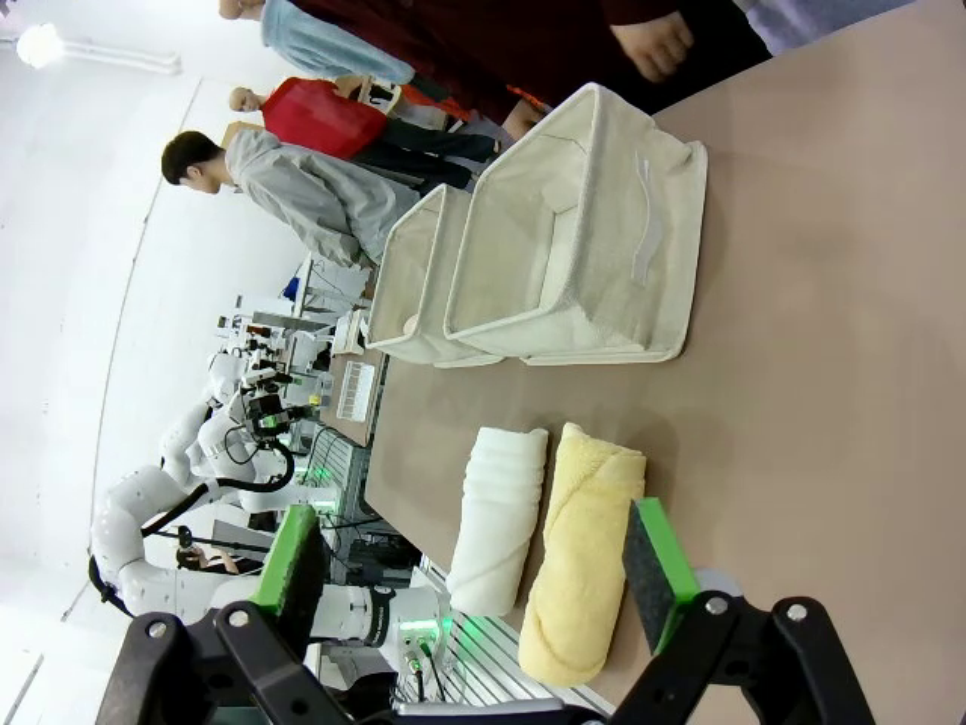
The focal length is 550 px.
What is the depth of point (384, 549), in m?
2.45
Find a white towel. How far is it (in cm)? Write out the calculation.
Location: (500, 514)
Edges: (461, 515), (535, 527)
Apparent span = √((535 - 461)² + (527 - 515)²) = 75 px
True span ≈ 8.2 cm
Distance = focal length · true span / apparent span = 550 · 8.2 / 75 = 60.1 cm
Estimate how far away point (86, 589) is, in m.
3.90
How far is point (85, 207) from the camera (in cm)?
408.9
